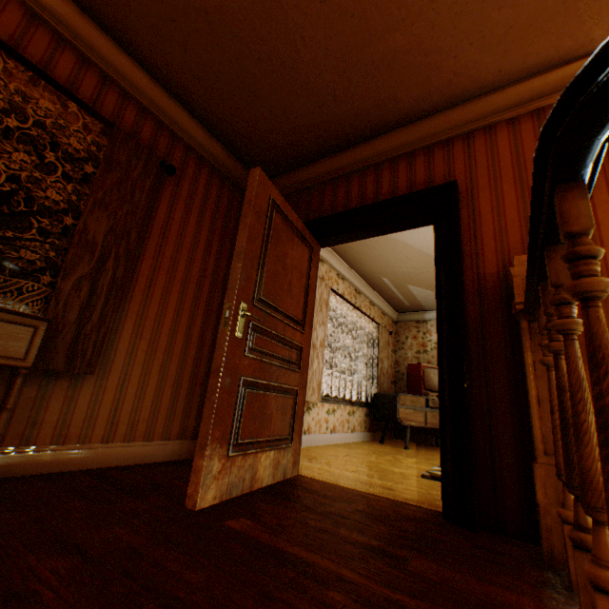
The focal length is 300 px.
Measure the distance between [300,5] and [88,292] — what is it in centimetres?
249

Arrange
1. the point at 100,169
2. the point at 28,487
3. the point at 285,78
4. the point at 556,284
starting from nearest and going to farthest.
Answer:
1. the point at 556,284
2. the point at 28,487
3. the point at 100,169
4. the point at 285,78

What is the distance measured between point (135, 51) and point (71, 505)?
326 cm

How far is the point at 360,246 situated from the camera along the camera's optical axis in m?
5.18

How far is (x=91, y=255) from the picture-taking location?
217 cm

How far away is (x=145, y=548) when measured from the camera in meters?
1.18

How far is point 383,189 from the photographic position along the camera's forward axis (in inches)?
116

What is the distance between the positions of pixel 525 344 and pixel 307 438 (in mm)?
3429

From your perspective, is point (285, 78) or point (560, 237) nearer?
point (560, 237)

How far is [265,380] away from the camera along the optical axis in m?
2.26

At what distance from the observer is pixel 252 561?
117 centimetres

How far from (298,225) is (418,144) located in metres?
1.36

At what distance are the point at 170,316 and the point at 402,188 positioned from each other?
2.45 metres

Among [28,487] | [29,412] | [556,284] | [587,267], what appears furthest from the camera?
[29,412]

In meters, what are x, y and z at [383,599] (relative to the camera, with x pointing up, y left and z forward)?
(-0.99, -0.27, 1.02)

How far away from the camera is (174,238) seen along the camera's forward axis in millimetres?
2895

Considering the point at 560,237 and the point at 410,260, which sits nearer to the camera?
the point at 560,237

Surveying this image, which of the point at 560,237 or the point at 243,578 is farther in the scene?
the point at 243,578

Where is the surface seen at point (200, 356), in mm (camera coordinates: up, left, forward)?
(-515, 1035, 3023)

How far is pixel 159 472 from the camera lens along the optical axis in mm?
2252

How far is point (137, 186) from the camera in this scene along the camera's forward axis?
8.21ft

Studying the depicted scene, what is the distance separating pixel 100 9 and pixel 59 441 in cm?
311

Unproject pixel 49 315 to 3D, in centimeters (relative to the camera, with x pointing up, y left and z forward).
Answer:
(-7, 163, 196)
